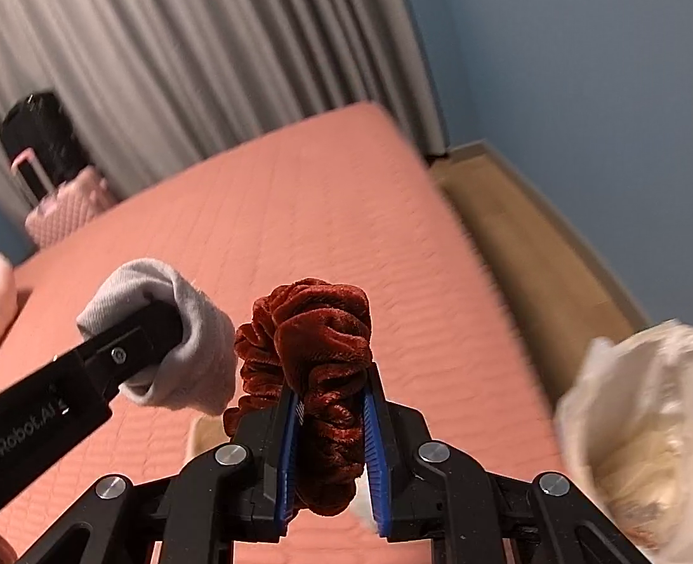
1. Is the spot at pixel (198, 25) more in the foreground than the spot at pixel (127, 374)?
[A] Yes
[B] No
[B] No
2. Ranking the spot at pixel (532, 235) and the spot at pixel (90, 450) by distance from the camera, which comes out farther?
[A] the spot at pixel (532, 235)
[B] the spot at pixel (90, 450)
[A] the spot at pixel (532, 235)
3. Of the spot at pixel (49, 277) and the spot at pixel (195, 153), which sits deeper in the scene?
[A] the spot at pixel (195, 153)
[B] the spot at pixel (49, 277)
[A] the spot at pixel (195, 153)
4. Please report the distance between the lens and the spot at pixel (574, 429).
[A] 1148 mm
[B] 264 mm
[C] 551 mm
[B] 264 mm
